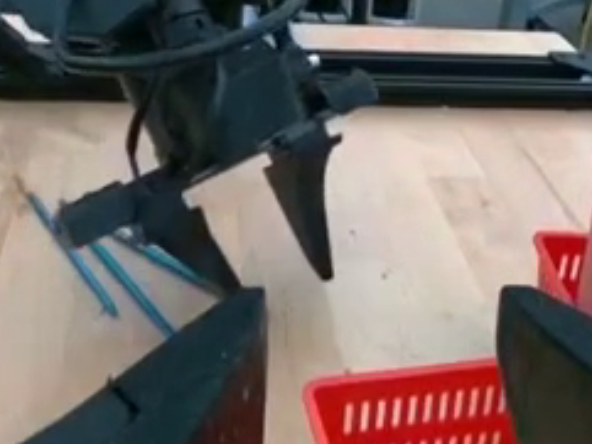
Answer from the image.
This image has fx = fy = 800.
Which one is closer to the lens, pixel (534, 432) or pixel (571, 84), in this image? Should be pixel (534, 432).
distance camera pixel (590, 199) 56.6 centimetres.
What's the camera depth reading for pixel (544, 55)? Depth: 76.1 centimetres.
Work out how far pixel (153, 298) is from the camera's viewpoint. Its depth is about 44.4 centimetres.
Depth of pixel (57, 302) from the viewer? About 43.4 centimetres from the camera.
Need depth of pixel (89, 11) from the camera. About 31.3 centimetres from the camera.
